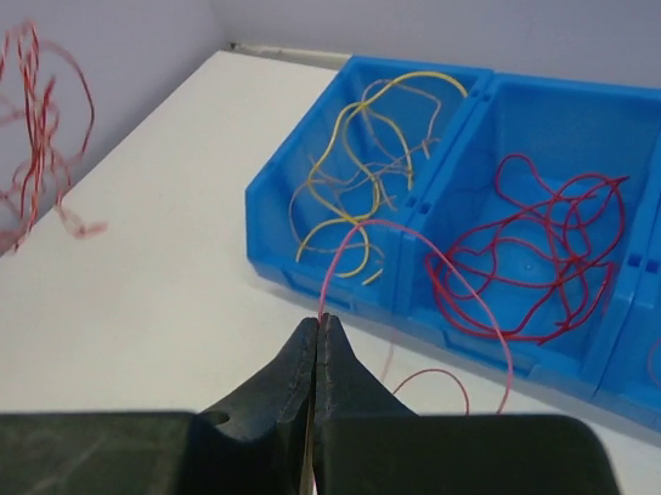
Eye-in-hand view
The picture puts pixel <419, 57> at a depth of 660 millimetres.
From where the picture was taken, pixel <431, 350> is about 410 millimetres away.
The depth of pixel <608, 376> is 305 millimetres.
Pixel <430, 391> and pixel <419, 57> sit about 467 millimetres from each other.
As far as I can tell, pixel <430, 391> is 389 millimetres from the camera.
